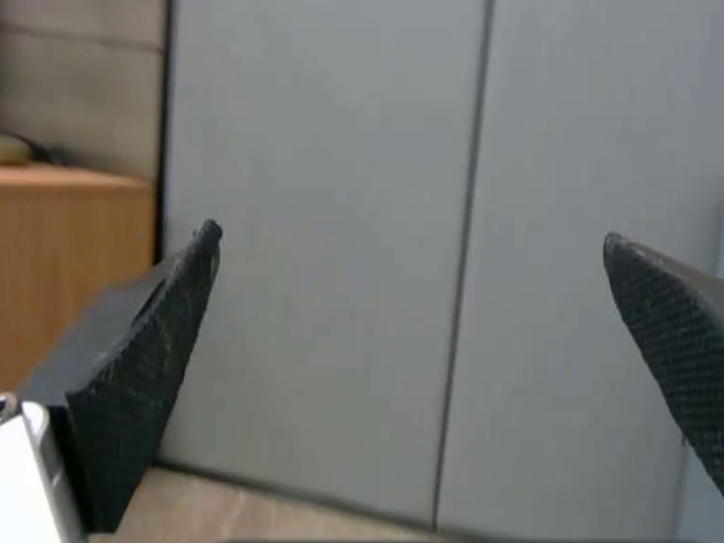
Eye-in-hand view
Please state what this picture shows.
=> The picture shows two dark, textured gripper fingers in front of large, plain grey panels, with part of a wooden piece of furniture at the left.
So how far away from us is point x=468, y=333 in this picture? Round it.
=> 76 cm.
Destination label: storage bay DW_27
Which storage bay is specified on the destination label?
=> Storage bay DW_27
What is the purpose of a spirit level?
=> A spirit level is used to check whether a surface is horizontal or vertical.
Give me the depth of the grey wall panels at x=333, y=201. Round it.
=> 78 cm.
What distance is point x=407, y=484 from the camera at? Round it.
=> 81 cm.
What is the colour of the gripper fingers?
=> Black or dark grey
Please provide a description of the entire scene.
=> Large, smooth grey panels separated by a dark vertical seam fill most of the view, with a beige floor visible below them. A brown wooden piece of furniture stands at the left, with a blurred yellowish item on top. Two textured gripper fingers extend into the view from the left and right sides.
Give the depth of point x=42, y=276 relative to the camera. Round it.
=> 60 cm.
